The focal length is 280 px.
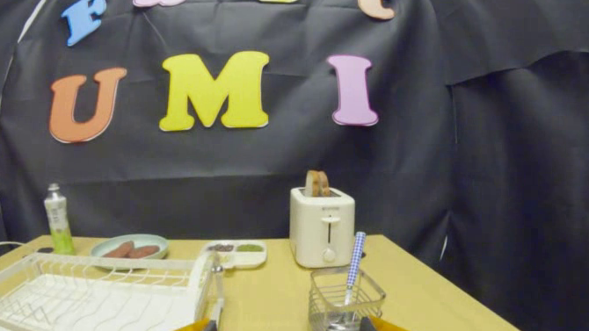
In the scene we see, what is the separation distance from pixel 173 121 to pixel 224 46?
34.2 cm

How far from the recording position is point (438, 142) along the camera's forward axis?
3.184 feet

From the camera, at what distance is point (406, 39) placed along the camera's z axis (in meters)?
0.975

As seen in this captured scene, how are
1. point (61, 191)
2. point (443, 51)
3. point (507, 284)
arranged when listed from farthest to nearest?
point (443, 51), point (61, 191), point (507, 284)

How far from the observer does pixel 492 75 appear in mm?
728

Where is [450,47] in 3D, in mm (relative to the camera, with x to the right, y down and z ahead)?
(619, -588, 927)

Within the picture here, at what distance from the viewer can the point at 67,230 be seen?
0.547m

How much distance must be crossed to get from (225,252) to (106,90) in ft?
2.496

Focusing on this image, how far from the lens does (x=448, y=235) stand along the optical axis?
3.086 feet

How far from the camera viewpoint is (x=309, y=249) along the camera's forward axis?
553 mm

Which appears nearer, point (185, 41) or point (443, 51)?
point (185, 41)

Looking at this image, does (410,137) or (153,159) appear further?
(410,137)

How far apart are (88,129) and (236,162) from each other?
21.94 inches

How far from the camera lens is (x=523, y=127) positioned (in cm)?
61.9

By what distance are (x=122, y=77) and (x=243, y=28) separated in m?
0.457

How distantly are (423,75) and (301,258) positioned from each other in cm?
91.4

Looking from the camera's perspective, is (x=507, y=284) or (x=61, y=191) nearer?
(x=507, y=284)

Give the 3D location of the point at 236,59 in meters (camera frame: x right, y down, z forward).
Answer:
(-0.188, -0.420, 0.882)

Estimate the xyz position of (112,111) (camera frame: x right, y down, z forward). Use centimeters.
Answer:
(-60.7, -24.4, 80.0)

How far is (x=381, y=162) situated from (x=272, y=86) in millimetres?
464

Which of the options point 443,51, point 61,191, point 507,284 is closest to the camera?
point 507,284

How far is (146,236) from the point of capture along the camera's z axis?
2.319ft

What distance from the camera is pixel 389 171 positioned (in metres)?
0.948
